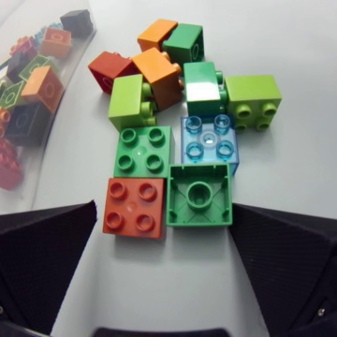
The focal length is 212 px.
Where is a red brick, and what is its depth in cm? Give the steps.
Pixel: (134, 205)
Endpoints: (133, 237), (134, 178)
Span in pixels = sqrt((134 - 133)^2 + (237 - 178)^2) = 59 px
Actual span: about 3.1 cm
Depth = focal length * actual span / span in pixels = 212 * 3.1 / 59 = 11.1 cm
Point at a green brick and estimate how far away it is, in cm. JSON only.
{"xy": [198, 195], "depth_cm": 10.6}
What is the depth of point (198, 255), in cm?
10.8
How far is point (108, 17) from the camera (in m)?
0.228
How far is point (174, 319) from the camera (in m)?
0.094
